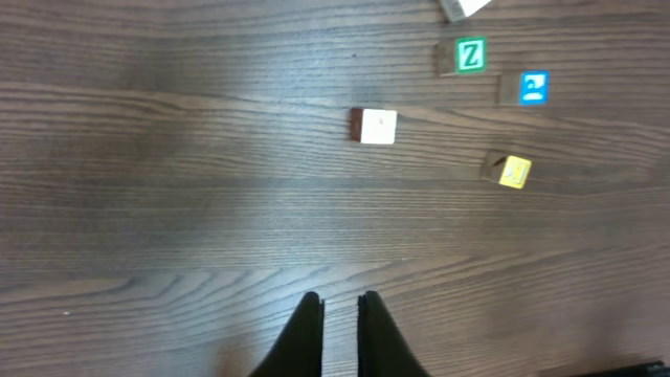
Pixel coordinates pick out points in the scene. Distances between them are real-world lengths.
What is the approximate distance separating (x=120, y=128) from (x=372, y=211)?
0.234 m

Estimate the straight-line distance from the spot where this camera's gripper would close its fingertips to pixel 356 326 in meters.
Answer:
0.306

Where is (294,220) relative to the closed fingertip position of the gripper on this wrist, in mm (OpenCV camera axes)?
(-39, -4, 232)

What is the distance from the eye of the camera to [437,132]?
1.128ft

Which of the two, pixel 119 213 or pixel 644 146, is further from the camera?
pixel 644 146

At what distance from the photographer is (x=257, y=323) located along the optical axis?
0.344m

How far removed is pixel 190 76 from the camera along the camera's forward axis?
27.4 centimetres

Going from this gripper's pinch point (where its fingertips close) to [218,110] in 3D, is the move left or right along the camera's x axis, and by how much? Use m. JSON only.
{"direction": "left", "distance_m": 0.098}

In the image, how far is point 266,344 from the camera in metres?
0.353

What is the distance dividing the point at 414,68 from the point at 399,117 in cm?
4.7

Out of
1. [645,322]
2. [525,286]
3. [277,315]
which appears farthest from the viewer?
[645,322]

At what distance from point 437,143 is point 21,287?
1.286 feet

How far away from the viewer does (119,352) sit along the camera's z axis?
315 mm

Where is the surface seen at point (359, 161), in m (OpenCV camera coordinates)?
(0.023, -0.027, 0.330)

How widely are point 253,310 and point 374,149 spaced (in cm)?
20.0

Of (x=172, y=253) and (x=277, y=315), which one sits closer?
(x=172, y=253)

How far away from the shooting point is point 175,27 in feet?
0.864

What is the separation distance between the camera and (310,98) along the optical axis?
11.94 inches

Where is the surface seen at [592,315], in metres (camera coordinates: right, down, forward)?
(0.363, 0.179, 0.477)

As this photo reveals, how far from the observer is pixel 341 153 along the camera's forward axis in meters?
0.323

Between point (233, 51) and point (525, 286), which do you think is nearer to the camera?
point (233, 51)

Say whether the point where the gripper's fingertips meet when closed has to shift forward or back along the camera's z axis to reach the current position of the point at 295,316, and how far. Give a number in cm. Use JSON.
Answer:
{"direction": "back", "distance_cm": 1.9}

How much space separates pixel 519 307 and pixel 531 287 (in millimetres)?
30

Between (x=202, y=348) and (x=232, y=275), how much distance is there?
0.272 feet

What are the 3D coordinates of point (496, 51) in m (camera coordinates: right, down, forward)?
(0.161, -0.138, 0.339)

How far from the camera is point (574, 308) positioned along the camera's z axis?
18.26 inches

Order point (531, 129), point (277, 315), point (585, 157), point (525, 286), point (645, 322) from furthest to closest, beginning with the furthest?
point (645, 322) → point (525, 286) → point (585, 157) → point (531, 129) → point (277, 315)
